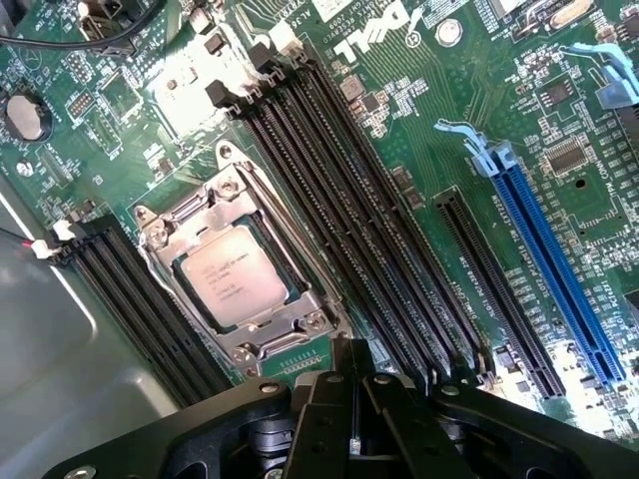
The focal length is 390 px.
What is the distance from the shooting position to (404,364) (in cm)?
16.9

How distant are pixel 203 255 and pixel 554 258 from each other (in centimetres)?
14.0

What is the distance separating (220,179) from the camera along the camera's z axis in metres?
0.165

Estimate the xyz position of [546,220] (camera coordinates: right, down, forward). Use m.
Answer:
(0.078, -0.008, 0.133)

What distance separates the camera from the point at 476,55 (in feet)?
0.423

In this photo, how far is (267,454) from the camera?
0.099 m

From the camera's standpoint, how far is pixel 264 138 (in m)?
0.154

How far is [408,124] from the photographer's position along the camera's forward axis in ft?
0.466

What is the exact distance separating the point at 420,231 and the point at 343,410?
8.5 centimetres

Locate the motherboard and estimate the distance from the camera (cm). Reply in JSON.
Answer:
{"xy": [438, 180], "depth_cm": 14.6}

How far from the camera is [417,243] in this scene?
151 millimetres

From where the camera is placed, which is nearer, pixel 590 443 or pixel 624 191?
pixel 590 443

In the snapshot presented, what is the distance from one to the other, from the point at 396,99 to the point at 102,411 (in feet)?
0.669

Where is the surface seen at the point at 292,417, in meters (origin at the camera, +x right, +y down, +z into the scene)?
(-0.007, 0.044, 0.099)

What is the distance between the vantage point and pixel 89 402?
0.195 m

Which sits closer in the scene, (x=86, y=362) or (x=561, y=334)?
(x=561, y=334)

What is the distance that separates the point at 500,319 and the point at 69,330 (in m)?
0.206

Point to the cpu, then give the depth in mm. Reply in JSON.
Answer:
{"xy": [232, 276], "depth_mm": 176}

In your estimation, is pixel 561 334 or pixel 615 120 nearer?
pixel 615 120
